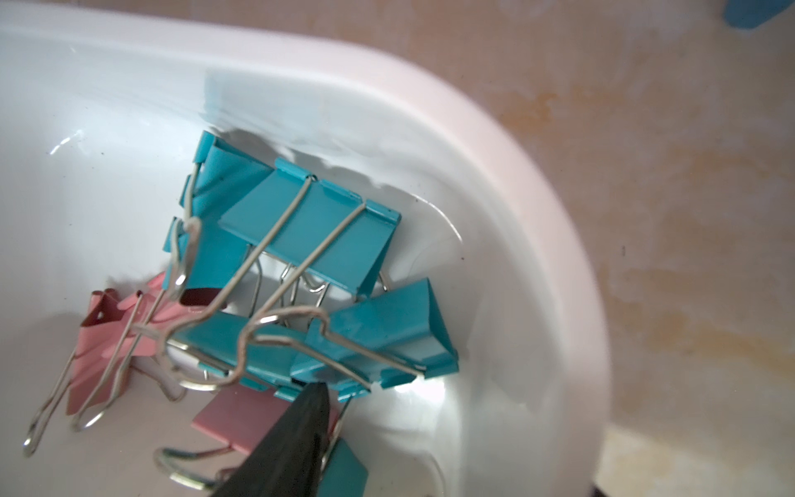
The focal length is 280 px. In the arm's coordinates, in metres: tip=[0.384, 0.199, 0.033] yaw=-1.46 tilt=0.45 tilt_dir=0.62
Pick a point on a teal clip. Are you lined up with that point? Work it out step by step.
Teal clip: at (378, 339)
Going straight down, the gripper lands at: (404, 389)
Offset right in the image: about -0.007 m
Offset up in the image: about 0.022 m
Image right, in the arm's axes = (cos(yaw), sin(yaw)) = (cos(-1.46), sin(-1.46)) = (0.111, -0.994)
Image up, in the arm's axes = (-sin(yaw), cos(yaw)) = (0.994, 0.111)
Move = offset right * image right + offset up * image up = -0.007 * (0.111, -0.994) + 0.022 * (0.994, 0.111) = (0.021, 0.009) m
Target = tip + move = (0.384, 0.199) + (0.021, 0.009) = (0.405, 0.208) m
Length of the move = sqrt(0.021^2 + 0.009^2) = 0.023 m
Lined up (within 0.02 m)? 0.023 >= 0.02, so no
